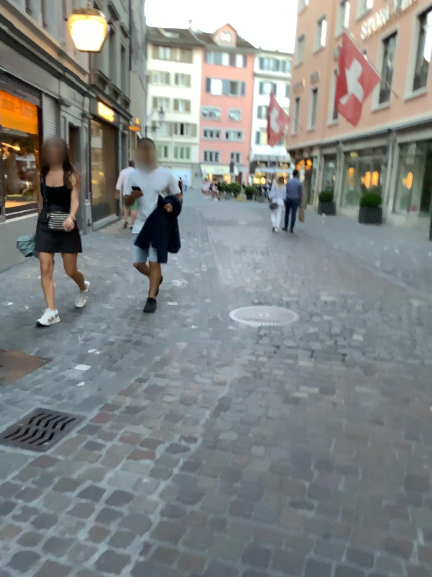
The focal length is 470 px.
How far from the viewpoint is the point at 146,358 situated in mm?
3525

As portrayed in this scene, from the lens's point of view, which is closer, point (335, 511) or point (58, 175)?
point (335, 511)

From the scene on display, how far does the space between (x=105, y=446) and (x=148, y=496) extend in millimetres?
456

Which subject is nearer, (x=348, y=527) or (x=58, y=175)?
(x=348, y=527)

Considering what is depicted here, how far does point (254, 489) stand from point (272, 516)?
0.17 meters

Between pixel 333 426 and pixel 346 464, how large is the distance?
36 cm

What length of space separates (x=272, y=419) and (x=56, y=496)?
3.93 feet

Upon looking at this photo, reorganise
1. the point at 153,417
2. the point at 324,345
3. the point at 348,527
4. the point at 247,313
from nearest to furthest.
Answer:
the point at 348,527 < the point at 153,417 < the point at 324,345 < the point at 247,313

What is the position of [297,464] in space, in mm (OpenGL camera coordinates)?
(382, -849, -2213)

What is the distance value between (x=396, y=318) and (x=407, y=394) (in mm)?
1900

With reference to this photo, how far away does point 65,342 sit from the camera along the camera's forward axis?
377 cm

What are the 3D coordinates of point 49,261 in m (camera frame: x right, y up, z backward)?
(-1.50, 0.19, -4.29)

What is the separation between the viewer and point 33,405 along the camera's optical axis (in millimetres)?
2748

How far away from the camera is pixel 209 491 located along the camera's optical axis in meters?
2.00

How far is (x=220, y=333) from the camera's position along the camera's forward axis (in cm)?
417

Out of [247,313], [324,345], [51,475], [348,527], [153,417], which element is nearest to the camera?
[348,527]

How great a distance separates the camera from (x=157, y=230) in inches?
179

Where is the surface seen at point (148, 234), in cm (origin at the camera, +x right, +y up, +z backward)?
(-65, 46, -461)

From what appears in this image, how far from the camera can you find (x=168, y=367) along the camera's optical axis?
337cm

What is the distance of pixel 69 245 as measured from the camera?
172 inches

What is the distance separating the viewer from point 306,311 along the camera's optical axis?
4988mm

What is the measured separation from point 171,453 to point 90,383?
39.7 inches
